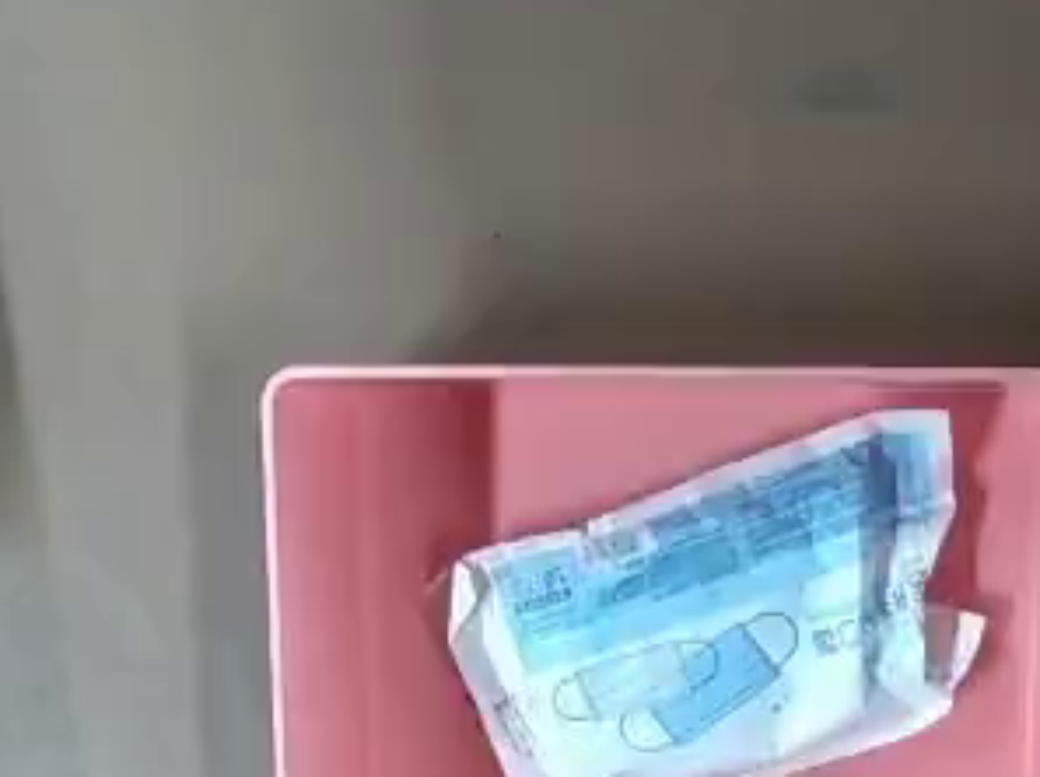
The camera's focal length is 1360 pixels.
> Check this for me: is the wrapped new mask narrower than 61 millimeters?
nope
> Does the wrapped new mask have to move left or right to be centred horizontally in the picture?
left
